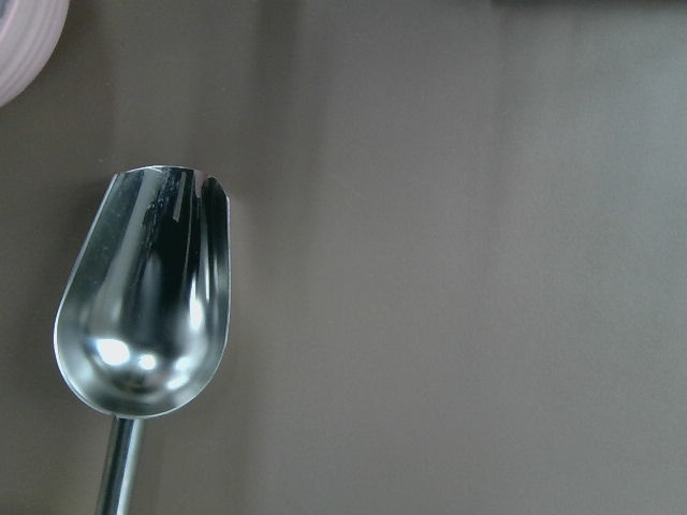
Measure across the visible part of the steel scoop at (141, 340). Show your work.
True span ≈ 9.7 cm
Edge pixels: (58, 310), (216, 367)
Span in pixels = √((216 − 58)² + (367 − 310)²) = 168 px
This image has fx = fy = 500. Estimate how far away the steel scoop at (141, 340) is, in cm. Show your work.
Distance from the camera = focal length × true span ÷ span in pixels = 500 × 9.7 ÷ 168 = 28.9 cm
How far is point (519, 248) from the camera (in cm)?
32.4
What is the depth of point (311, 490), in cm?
34.1
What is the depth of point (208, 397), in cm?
33.3
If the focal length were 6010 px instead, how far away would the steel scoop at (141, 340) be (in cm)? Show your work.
Distance from the camera = focal length × true span ÷ span in pixels = 6010 × 9.7 ÷ 168 = 347.0 cm
